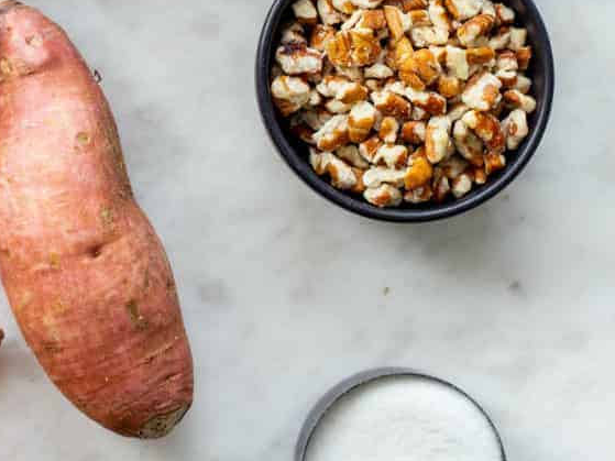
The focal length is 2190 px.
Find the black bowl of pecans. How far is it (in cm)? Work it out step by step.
Location: (404, 74)
Edges: (268, 14), (539, 136)
Size in pixels = √((539 - 268)² + (136 - 14)²) = 297 px
Actual size ≈ 8.5 cm
Distance from the camera = focal length × actual size / size in pixels = 2190 × 8.5 / 297 = 62.7 cm
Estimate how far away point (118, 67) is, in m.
0.66
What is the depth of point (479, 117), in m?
0.62
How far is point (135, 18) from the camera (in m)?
0.66
